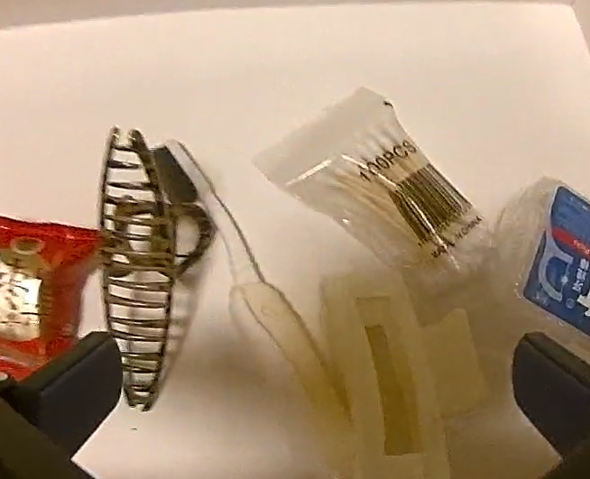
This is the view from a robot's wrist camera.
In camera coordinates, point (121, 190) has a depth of 0.216 meters.
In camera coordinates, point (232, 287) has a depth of 0.269 meters.
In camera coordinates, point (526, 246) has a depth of 0.233 meters.
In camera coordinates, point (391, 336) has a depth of 0.236 meters.
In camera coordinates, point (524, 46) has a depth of 0.314 meters.
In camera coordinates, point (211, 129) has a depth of 0.291 meters.
